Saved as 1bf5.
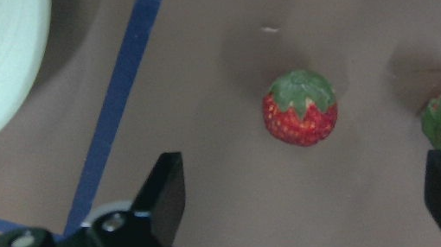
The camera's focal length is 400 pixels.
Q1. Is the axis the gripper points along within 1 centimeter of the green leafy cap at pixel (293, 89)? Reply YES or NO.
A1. NO

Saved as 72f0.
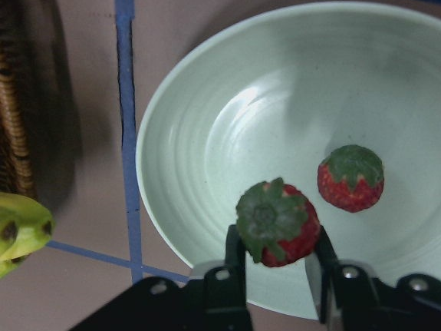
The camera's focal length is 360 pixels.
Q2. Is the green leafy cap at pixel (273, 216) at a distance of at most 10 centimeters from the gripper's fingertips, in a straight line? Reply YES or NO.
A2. YES

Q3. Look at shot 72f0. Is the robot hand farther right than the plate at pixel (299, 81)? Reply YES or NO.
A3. NO

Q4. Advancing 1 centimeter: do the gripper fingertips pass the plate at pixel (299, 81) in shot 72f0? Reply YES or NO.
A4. NO

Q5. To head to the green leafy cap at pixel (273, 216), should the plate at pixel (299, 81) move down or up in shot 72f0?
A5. down

